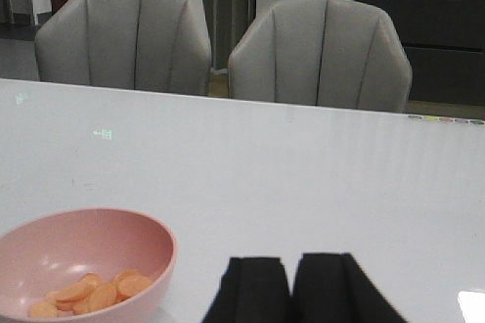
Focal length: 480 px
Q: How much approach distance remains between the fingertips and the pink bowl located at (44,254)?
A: 8.9 inches
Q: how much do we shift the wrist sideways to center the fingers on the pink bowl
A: 7.3 inches to the left
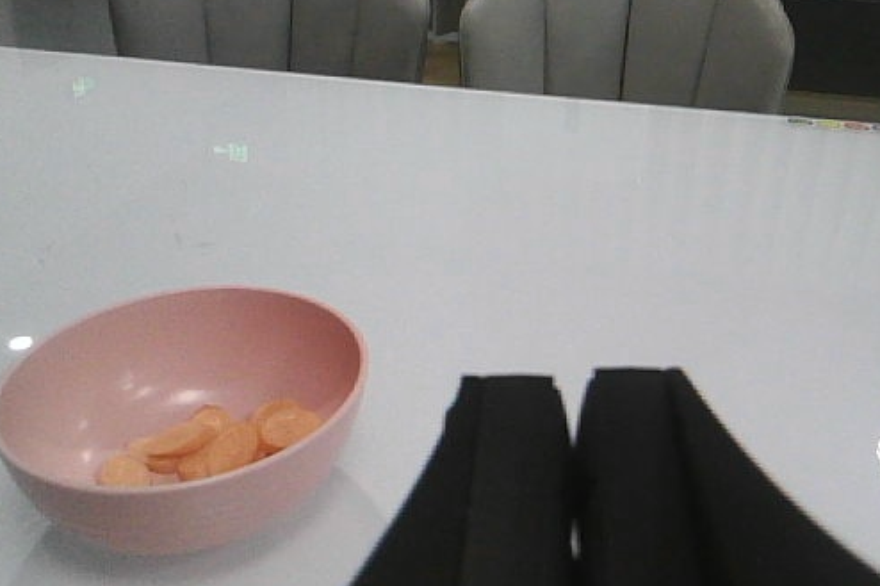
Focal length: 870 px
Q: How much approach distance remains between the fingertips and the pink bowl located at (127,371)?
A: 9.1 inches
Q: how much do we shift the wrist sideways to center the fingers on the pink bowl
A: 7.4 inches to the left
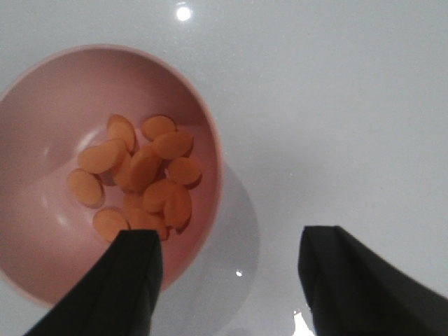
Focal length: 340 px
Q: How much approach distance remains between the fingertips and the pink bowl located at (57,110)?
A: 3.9 inches
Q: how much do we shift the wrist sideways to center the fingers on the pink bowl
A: 3.9 inches to the left
